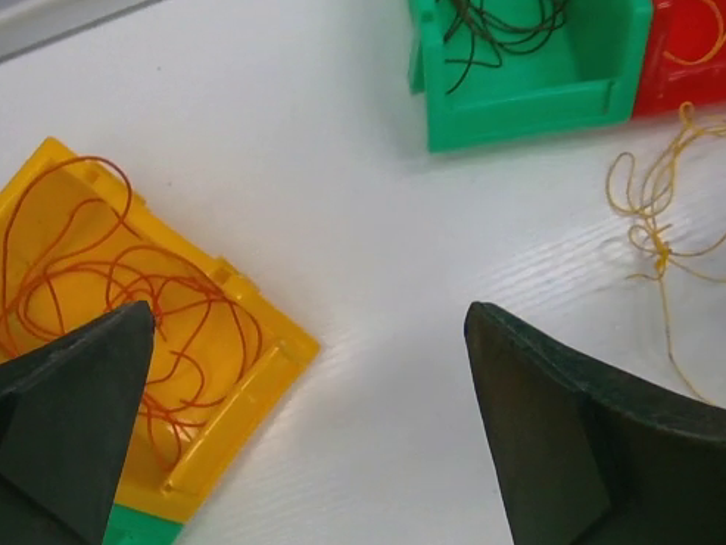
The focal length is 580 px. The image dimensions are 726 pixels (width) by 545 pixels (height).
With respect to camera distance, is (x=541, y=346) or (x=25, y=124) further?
(x=25, y=124)

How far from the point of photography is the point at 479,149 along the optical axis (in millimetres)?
370

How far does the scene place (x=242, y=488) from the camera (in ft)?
1.10

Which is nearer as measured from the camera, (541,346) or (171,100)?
(541,346)

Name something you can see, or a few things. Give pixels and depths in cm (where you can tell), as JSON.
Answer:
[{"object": "red cable", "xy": [112, 285]}, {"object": "green bin", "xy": [517, 118], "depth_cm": 33.5}, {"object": "yellow bin", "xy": [268, 367], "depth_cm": 30.5}]

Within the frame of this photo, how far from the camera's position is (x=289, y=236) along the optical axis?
36.2 centimetres

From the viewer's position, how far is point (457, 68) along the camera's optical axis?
0.37 m

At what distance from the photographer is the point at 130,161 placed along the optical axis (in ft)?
1.22

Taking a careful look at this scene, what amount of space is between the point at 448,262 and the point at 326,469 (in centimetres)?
14.2

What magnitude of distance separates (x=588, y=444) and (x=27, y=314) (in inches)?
13.93

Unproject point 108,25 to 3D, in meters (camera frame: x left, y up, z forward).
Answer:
(0.180, 0.174, 0.389)

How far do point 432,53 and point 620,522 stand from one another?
0.885 feet

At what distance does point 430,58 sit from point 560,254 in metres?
0.14

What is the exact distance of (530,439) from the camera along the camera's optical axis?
10.7 centimetres

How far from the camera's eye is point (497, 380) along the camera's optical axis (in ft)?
0.42

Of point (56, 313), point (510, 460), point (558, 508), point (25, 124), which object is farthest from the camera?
point (25, 124)

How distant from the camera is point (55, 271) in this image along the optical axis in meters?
0.35

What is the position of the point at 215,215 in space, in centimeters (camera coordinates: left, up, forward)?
(9.5, 3.6, 36.4)
